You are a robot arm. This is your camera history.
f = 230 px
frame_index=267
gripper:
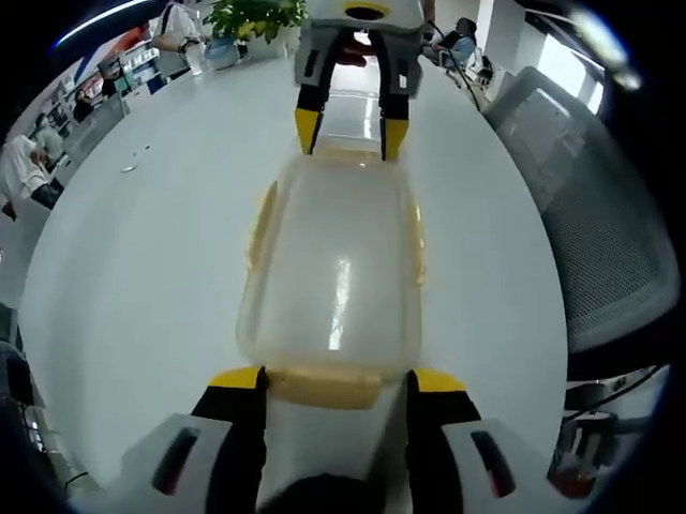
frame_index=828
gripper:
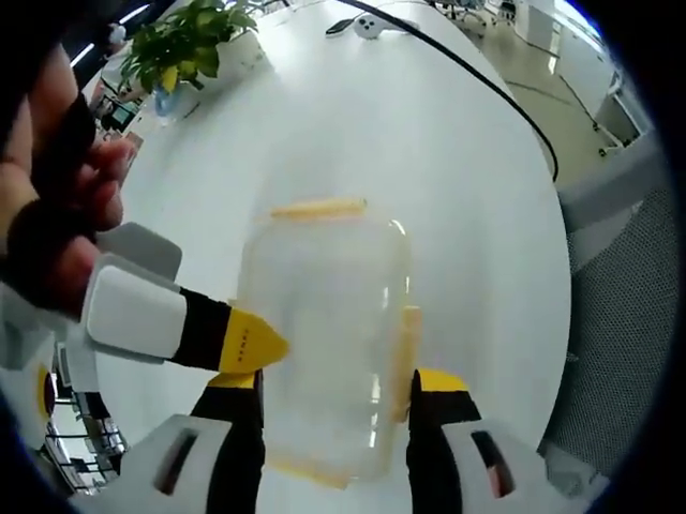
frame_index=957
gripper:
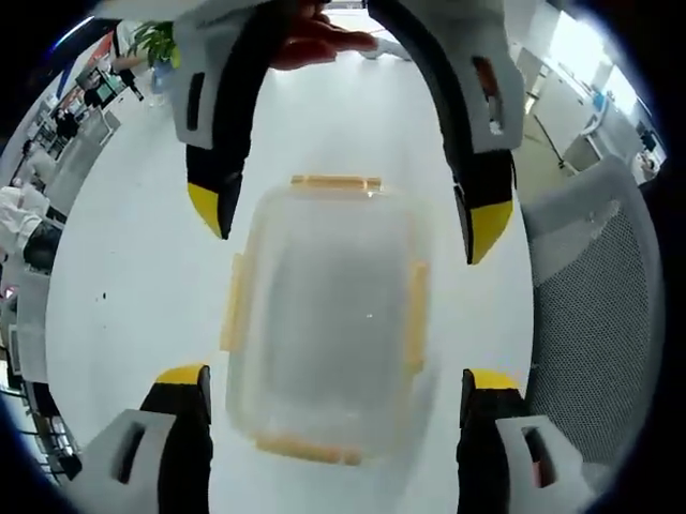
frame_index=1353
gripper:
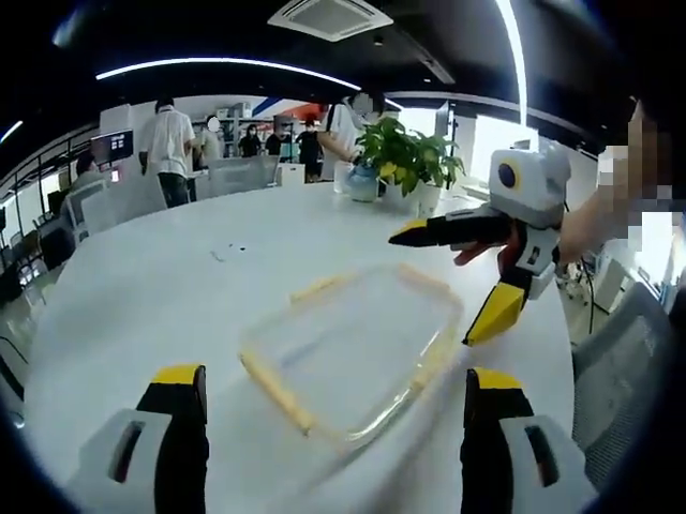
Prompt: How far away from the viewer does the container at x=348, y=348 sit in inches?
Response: roughly 8.8 inches

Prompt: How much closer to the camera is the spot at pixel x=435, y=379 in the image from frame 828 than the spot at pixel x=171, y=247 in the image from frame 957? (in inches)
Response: 5.3 inches

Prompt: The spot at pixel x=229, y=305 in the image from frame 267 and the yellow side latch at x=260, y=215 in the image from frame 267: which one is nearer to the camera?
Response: the spot at pixel x=229, y=305 in the image from frame 267

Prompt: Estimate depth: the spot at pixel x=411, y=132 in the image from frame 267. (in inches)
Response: roughly 9.0 inches

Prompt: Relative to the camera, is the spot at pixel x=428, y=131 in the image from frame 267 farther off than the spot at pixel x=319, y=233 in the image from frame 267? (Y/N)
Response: Y

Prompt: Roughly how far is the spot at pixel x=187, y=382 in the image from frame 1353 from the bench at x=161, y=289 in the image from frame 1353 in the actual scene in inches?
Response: roughly 11.4 inches

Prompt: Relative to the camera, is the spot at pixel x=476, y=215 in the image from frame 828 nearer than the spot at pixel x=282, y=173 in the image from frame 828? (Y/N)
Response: Y

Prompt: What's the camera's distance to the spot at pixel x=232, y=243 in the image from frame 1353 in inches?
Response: roughly 17.0 inches

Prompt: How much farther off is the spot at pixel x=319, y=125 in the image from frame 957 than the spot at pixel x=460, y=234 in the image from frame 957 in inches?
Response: roughly 2.3 inches

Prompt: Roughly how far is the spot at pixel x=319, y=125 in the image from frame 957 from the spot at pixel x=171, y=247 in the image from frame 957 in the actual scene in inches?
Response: roughly 9.8 inches

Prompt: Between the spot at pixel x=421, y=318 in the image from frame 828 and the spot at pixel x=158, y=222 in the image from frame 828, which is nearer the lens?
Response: the spot at pixel x=421, y=318 in the image from frame 828

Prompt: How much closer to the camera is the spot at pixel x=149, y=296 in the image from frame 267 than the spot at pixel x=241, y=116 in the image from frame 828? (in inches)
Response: 6.9 inches

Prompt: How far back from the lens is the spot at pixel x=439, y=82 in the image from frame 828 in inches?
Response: roughly 8.3 inches

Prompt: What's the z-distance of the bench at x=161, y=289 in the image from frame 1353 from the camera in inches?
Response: roughly 10.7 inches

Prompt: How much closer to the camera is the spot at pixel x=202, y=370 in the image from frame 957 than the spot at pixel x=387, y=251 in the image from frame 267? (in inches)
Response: 2.8 inches

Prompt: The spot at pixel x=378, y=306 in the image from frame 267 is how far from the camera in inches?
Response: roughly 5.5 inches

